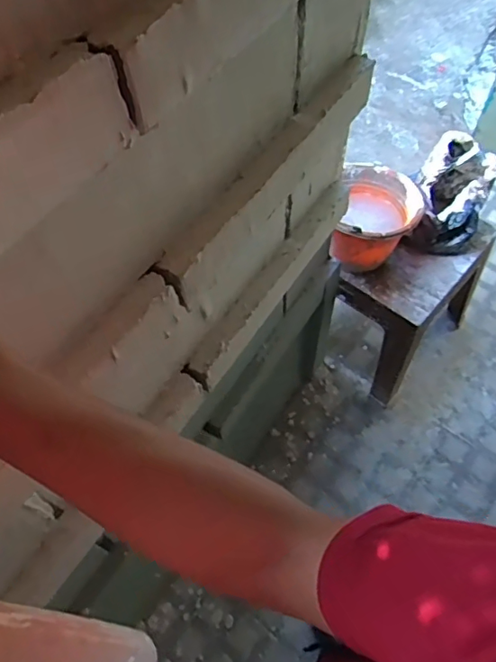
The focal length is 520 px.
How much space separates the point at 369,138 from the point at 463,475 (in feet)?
5.021

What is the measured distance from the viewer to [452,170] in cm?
137.0

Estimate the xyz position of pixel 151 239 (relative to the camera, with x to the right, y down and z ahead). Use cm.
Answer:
(-11.4, -10.9, 61.1)

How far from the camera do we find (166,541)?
1.001ft

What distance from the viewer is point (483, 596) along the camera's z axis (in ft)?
0.760

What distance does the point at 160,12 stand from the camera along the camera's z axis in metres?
0.401

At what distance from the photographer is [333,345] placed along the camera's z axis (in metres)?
1.755

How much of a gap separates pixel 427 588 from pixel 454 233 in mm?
1263

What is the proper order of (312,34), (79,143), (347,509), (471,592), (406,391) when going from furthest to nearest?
(406,391) > (347,509) > (312,34) > (79,143) > (471,592)

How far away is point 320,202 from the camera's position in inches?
40.29

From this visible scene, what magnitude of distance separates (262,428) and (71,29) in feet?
4.452

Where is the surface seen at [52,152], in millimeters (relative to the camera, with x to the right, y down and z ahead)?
(-144, -132, 378)

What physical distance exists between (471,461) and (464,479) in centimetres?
5.9

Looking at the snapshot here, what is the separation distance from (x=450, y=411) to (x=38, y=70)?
158.6cm

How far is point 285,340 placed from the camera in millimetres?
1270

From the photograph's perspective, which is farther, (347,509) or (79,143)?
(347,509)

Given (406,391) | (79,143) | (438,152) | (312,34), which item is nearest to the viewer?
(79,143)

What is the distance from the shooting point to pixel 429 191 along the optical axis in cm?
133.8

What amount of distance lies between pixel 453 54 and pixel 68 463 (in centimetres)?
276.2

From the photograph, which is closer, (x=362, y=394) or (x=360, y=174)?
(x=360, y=174)

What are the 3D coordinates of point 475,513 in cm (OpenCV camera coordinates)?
(63.8, 51.0, 147.3)

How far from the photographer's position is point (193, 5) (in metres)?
0.413

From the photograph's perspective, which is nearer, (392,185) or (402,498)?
(392,185)
